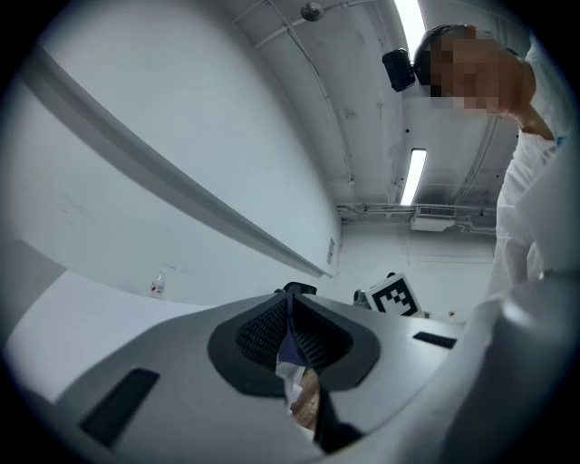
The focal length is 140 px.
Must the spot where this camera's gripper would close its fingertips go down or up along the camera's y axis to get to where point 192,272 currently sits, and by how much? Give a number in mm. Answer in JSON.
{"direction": "down", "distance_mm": 233}

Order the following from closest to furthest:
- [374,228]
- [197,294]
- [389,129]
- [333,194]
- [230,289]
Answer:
[197,294]
[230,289]
[389,129]
[333,194]
[374,228]

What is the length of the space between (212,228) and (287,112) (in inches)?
60.93

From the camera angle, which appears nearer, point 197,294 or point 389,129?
point 197,294

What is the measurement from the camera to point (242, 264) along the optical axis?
1.117 m

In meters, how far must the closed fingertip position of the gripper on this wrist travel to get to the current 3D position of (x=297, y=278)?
1.900

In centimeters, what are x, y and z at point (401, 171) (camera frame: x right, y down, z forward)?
(207.0, -106.1, 198.4)

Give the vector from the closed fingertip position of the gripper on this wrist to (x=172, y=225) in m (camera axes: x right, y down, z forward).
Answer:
(-0.704, -0.078, 0.562)

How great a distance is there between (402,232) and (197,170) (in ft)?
13.565

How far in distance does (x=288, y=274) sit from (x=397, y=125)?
2.591 meters

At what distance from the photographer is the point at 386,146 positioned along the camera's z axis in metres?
1.697

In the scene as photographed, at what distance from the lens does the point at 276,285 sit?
4.926ft

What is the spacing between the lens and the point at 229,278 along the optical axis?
1.014 m

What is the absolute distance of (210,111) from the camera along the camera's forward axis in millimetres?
641

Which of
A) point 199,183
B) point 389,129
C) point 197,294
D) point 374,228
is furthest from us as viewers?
point 374,228

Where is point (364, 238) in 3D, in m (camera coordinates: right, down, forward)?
(1.946, 0.244, 3.259)

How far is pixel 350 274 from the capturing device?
301.4 centimetres

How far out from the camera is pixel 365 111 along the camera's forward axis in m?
1.363

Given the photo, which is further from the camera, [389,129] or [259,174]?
[389,129]

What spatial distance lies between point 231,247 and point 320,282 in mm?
2066

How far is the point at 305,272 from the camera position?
208.6cm

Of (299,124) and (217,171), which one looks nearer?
(217,171)

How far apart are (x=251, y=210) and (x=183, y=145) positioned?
2.037ft

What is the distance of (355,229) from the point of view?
346.8 centimetres

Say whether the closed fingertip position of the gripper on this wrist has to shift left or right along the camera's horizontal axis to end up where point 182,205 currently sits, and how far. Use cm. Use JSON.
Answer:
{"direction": "left", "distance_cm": 66.9}

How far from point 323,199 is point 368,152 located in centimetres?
112.0

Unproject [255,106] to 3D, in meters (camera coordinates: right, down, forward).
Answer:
(-0.297, -1.074, 0.936)
